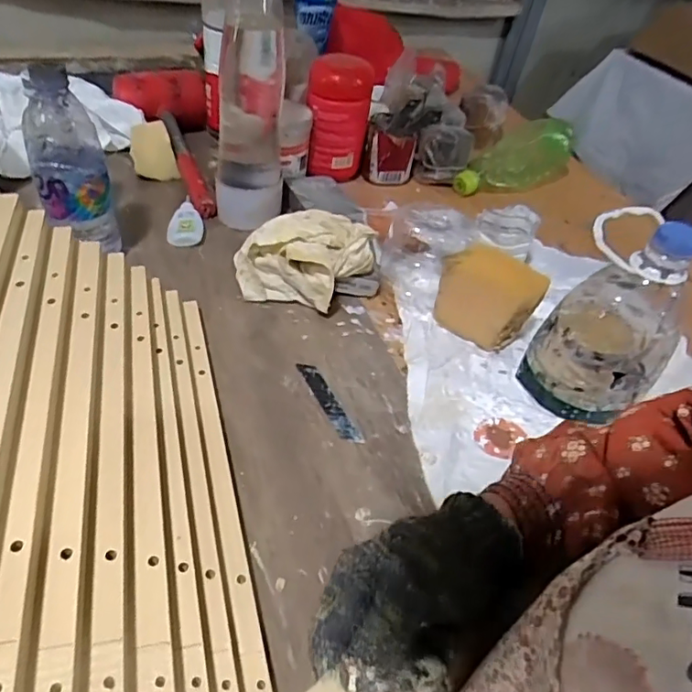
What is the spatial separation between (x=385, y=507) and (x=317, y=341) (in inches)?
7.38

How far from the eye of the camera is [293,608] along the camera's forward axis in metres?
0.339

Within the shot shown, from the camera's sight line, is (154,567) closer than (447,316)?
Yes

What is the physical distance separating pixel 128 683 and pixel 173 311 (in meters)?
0.325

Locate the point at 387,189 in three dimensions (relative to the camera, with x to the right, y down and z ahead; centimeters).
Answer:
(5.3, -21.4, 77.8)

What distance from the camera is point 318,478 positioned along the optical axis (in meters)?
0.422

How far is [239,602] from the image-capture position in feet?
1.054

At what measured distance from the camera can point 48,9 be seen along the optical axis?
37.15 inches

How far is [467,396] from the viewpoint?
1.656ft

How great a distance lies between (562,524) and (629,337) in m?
0.261

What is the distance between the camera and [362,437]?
0.456 metres

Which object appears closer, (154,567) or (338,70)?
(154,567)

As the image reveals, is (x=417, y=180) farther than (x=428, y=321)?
Yes

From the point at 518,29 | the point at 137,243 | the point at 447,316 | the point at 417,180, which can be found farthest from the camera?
the point at 518,29

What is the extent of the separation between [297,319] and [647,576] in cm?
39.9

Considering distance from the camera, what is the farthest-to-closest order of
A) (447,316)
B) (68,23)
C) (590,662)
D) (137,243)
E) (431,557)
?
(68,23)
(137,243)
(447,316)
(431,557)
(590,662)

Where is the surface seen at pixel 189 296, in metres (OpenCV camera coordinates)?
(-0.164, -0.051, 0.549)

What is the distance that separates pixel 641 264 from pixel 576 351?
0.079 metres

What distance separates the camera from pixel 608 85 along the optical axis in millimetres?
1203

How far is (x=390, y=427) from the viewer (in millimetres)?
468

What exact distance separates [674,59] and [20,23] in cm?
121.3

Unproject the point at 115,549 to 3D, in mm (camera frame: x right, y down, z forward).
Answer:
(-128, 114, 277)

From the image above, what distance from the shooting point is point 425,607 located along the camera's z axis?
265mm
